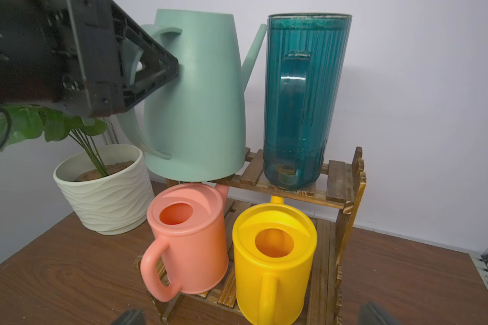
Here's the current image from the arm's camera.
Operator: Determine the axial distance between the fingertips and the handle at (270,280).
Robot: 0.091 m.
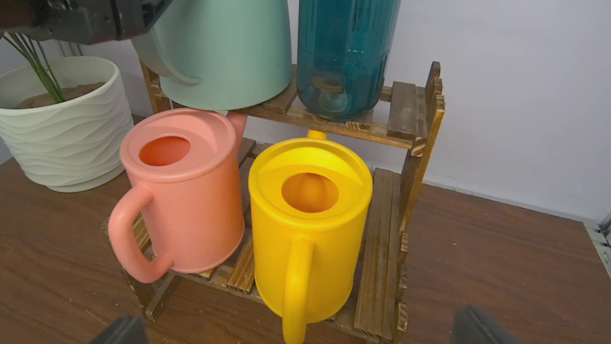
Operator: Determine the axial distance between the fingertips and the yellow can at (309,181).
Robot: 0.149 m.
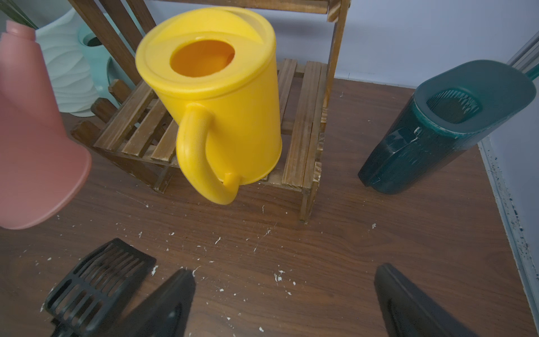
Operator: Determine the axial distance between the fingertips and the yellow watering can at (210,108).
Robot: 0.059 m.
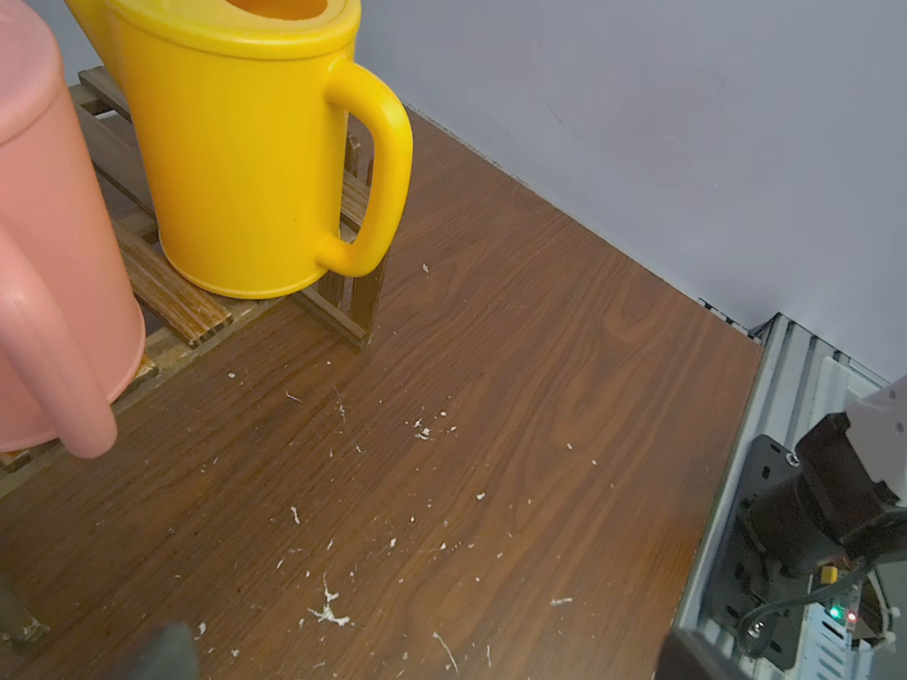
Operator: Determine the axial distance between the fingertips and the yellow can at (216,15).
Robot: 0.148 m.
